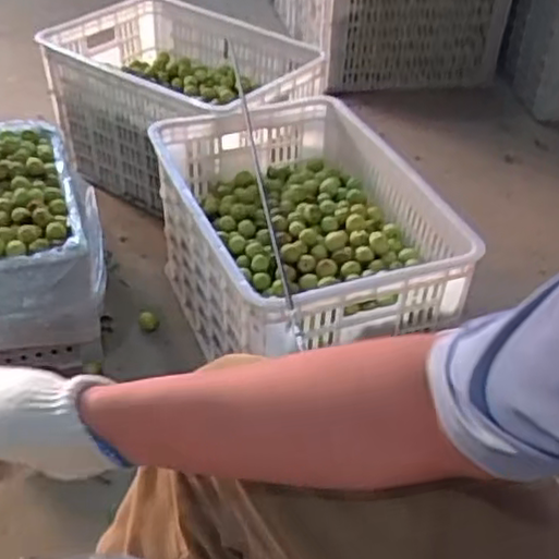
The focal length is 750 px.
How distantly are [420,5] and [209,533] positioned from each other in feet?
6.54

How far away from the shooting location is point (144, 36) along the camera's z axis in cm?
190.7

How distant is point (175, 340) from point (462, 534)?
92.5 centimetres

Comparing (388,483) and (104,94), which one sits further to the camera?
(104,94)

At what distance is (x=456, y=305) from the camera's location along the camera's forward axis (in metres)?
1.13

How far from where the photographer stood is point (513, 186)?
1.90m

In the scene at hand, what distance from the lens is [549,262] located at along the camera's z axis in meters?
1.53

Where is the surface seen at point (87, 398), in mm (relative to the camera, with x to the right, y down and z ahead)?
(-126, 78, 491)

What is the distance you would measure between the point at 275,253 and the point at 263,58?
80.3 centimetres

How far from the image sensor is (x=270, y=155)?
4.902 feet

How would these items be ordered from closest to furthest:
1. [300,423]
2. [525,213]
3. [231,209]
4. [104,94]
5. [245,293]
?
1. [300,423]
2. [245,293]
3. [231,209]
4. [104,94]
5. [525,213]

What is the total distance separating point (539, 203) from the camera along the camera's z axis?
181.9 cm

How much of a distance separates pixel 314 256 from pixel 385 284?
0.19 metres

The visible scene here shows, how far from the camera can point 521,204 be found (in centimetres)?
181.8

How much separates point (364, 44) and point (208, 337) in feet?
4.23

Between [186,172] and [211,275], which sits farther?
[186,172]

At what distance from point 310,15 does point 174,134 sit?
1265 millimetres

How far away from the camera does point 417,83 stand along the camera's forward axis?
2.34 m

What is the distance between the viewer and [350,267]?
3.869ft

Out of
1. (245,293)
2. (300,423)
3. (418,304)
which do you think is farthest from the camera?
(418,304)

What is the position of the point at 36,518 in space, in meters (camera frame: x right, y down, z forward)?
(-0.330, 0.324, 1.005)

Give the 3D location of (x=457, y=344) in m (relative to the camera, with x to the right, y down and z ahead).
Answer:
(0.108, 0.040, 0.459)

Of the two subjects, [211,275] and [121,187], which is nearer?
[211,275]
